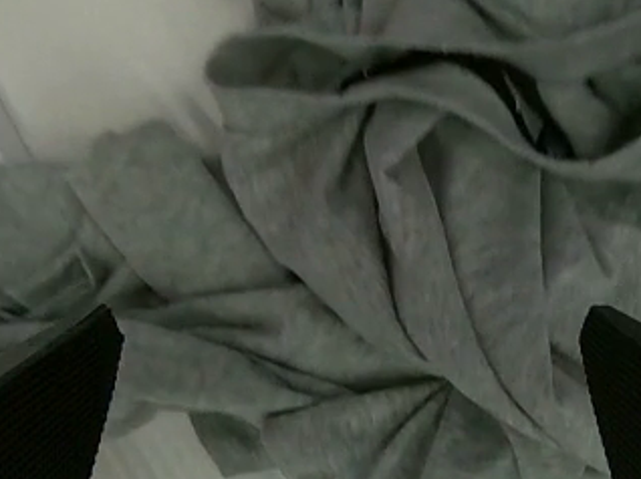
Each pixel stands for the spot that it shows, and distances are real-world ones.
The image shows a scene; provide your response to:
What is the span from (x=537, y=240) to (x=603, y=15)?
7.3cm

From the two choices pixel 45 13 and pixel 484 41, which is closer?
pixel 484 41

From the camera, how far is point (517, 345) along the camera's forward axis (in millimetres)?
233

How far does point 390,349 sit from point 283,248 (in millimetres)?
53

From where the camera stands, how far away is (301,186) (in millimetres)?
277

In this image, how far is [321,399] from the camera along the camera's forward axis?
27.9cm

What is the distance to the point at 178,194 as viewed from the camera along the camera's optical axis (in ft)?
0.96

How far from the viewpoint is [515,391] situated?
237 mm

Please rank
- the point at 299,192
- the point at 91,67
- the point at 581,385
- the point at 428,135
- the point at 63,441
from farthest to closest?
the point at 91,67 > the point at 299,192 > the point at 428,135 > the point at 581,385 > the point at 63,441

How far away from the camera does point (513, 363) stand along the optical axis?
234 millimetres

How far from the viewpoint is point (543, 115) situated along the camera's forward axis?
268 millimetres

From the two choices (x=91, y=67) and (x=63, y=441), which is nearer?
(x=63, y=441)

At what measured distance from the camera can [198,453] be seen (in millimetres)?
332

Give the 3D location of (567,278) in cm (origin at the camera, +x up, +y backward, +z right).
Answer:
(-1.2, -24.0, 7.7)

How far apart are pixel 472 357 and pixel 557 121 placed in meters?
0.09

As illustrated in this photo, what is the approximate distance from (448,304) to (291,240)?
6.5 centimetres

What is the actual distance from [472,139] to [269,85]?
3.28 inches

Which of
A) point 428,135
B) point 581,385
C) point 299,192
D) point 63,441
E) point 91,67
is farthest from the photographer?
point 91,67

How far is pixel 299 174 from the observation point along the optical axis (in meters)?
0.28

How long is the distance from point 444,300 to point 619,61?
97 mm

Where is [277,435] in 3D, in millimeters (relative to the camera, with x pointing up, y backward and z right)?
(-68, -275, -15)

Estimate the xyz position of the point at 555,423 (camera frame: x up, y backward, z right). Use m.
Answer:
(-0.056, -0.234, 0.071)

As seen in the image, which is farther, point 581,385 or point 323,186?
point 323,186
